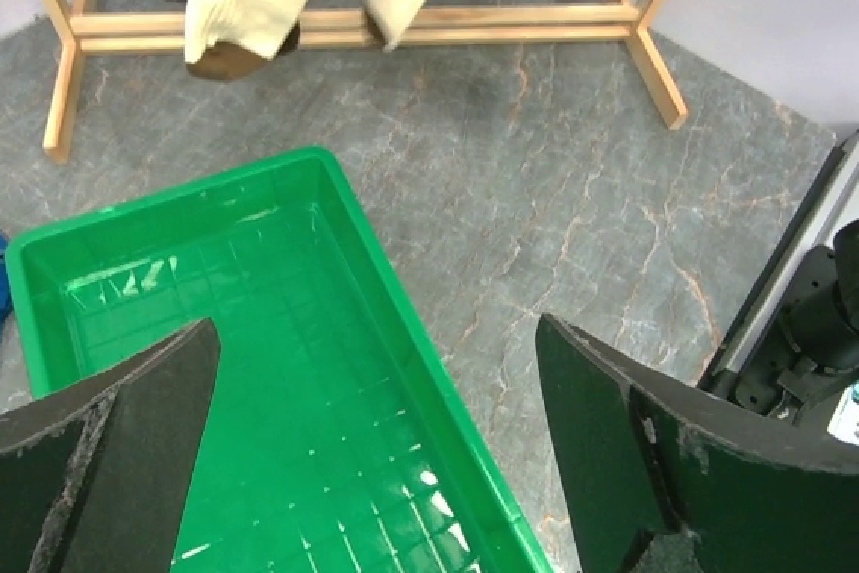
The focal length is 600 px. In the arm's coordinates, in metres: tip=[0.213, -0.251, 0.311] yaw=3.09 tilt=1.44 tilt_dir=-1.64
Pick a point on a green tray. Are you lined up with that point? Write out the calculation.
Green tray: pixel (349, 491)
Spot straight below the gripper: (349, 517)
Error right in the picture ~ -0.001 m
Error up in the picture ~ 0.016 m
Picture right, in the arm's axes = (cos(yaw), sin(yaw)) = (cos(3.09), sin(3.09)) = (-0.999, 0.052)
Picture up, in the arm's axes = (-sin(yaw), cos(yaw)) = (-0.052, -0.999)
Move = error right * picture right + error up * picture up = -0.001 * (-0.999, 0.052) + 0.016 * (-0.052, -0.999) = (0.000, -0.016) m
Goal = tip + move = (0.213, -0.251) + (0.000, -0.016) = (0.213, -0.267) m
Length of the move = sqrt(0.000**2 + (-0.016)**2) = 0.016 m
Lined up (within 0.02 m)? 0.016 < 0.02, so yes
